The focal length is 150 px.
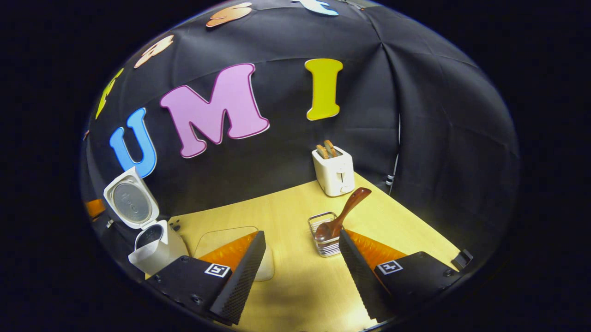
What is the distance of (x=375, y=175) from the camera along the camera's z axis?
0.721m

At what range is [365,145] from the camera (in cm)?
65.1

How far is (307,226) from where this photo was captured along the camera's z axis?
452mm

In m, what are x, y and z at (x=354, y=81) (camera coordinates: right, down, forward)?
(0.252, -0.438, 0.500)

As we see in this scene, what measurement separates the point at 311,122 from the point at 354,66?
37.0 cm

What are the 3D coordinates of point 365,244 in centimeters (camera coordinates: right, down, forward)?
(5.9, 7.2, 10.2)

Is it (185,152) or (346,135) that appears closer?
(185,152)

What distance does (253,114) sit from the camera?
45.7cm

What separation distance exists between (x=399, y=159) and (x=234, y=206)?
2.783 feet

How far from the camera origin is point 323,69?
43.5cm

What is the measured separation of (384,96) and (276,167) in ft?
2.070

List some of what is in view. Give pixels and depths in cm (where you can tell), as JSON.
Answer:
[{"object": "toaster", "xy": [333, 170], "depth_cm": 51.1}, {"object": "wooden spoon", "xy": [353, 201], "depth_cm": 27.2}, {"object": "wire holder", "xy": [323, 240]}]

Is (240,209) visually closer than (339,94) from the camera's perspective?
No

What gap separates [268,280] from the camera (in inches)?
11.00

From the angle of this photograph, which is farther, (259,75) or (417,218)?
(259,75)

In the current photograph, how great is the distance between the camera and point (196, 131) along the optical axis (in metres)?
0.411

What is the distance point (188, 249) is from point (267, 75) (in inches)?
31.00

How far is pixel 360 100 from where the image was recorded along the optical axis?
1.798ft
